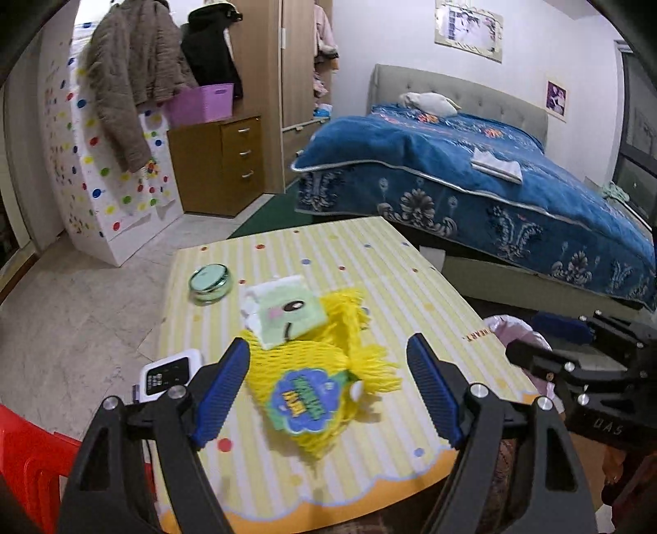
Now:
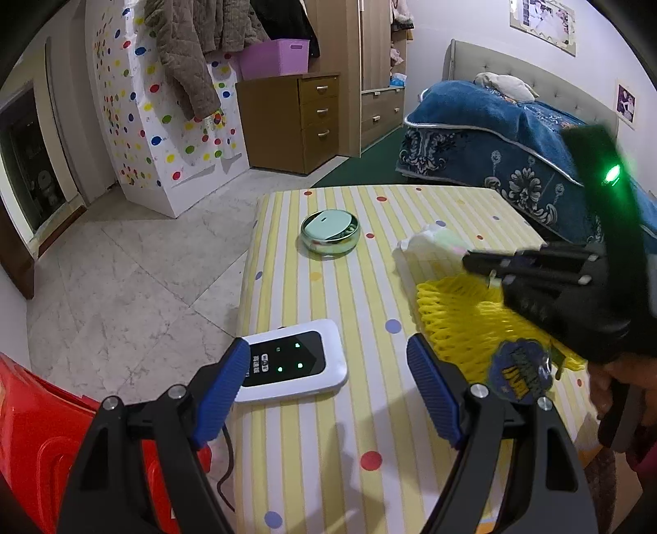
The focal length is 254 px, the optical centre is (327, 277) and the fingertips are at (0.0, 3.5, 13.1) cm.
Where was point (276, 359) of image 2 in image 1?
[166, 376]
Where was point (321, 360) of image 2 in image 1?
[188, 375]
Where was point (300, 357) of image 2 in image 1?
[179, 374]
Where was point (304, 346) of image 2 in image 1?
[180, 367]
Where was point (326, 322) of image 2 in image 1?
[193, 350]
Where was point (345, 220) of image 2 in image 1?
[219, 273]
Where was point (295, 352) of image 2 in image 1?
[176, 371]
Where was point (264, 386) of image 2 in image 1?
[158, 394]
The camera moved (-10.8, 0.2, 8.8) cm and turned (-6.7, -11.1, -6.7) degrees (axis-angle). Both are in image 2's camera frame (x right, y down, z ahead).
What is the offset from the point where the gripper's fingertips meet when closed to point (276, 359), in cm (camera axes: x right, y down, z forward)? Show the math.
Same point in image 1: (166, 376)
Lens distortion: too large to triangulate
Estimated depth ≈ 18.4 cm
Right of the camera ≈ -3.9 cm
Down from the camera ≈ 6.2 cm
From the fingertips = (right, down, depth) − fingertips = (-3.9, 6.2, 18.4) − (0.0, 3.5, 13.1) = (-3.9, 2.7, 5.3) cm
Would the fingertips close on that exact spot? no
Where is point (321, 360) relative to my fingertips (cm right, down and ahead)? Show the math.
Same point in image 1: (188, 375)
Lens distortion: too large to triangulate
Estimated depth ≈ 17.8 cm
Right of the camera ≈ -0.5 cm
Down from the camera ≈ 6.0 cm
From the fingertips = (right, down, depth) − fingertips = (-0.5, 6.0, 17.8) − (0.0, 3.5, 13.1) = (-0.5, 2.5, 4.7) cm
Would the fingertips close on that exact spot? no
